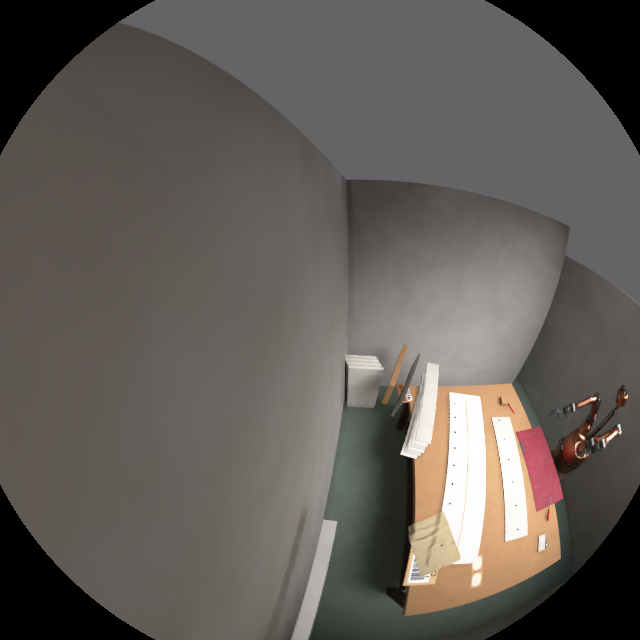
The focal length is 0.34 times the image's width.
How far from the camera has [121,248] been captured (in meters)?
0.094

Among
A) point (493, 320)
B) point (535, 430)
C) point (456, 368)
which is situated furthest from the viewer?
point (456, 368)

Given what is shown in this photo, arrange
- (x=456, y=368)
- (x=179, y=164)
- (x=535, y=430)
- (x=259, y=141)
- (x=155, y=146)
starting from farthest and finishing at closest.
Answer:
1. (x=456, y=368)
2. (x=535, y=430)
3. (x=259, y=141)
4. (x=179, y=164)
5. (x=155, y=146)

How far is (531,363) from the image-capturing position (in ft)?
7.383

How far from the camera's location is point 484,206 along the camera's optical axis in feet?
4.897

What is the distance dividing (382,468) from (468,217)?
273.7 cm

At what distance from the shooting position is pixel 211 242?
192 mm

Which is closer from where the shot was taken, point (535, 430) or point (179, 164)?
point (179, 164)

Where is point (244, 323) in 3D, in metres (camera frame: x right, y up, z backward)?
(-0.099, -0.005, -0.273)

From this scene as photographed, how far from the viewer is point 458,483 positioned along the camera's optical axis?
1.064 m

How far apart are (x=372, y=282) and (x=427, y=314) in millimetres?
745

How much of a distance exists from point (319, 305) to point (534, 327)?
3203 millimetres

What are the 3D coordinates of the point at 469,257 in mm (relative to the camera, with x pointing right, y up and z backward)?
(1542, 645, -1804)

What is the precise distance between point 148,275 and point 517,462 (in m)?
2.390

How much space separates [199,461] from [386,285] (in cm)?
222.4

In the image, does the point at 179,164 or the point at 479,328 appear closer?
the point at 179,164

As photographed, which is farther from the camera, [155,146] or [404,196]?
[404,196]

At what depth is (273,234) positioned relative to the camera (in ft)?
1.115

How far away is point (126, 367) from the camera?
0.342 ft

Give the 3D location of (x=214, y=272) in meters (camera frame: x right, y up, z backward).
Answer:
(-0.109, 0.049, -0.203)

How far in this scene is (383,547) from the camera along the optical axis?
1132mm

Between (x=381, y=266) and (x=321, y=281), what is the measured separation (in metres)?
1.493

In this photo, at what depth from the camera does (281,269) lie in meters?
0.390
